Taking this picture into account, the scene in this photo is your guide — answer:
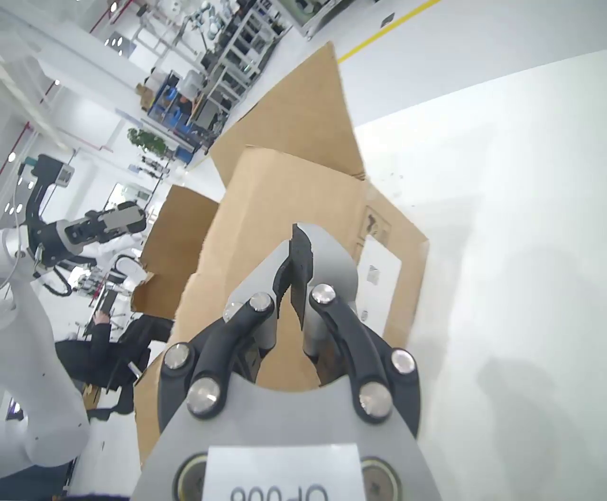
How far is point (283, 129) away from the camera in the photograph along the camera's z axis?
0.847ft

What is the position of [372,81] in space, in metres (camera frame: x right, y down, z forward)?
(0.579, -1.162, 1.569)

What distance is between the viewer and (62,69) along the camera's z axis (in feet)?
12.522

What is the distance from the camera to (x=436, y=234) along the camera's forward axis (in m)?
0.301

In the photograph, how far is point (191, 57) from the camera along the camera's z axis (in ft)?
14.598

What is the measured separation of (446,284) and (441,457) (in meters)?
0.183

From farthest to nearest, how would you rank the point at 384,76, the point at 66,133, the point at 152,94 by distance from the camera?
the point at 66,133 → the point at 152,94 → the point at 384,76

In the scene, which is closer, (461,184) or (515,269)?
(515,269)

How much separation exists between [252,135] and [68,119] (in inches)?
307.82

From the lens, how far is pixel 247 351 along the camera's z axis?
0.079 meters

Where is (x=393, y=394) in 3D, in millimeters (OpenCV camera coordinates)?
(28, 42, 61)

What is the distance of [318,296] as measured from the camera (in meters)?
0.085

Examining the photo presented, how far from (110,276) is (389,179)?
2220 millimetres

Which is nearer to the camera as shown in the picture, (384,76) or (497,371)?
(497,371)

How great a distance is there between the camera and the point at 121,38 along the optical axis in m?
4.625

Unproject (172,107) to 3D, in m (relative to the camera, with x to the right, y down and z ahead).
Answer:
(-2.493, -2.837, 4.658)

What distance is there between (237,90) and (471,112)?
17.510ft

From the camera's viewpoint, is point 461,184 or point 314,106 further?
point 461,184

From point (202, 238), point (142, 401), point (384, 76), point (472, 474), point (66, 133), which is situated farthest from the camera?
point (66, 133)

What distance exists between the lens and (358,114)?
155.2 cm

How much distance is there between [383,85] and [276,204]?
1.757 metres

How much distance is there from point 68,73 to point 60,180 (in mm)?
6104

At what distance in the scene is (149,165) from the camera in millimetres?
5610
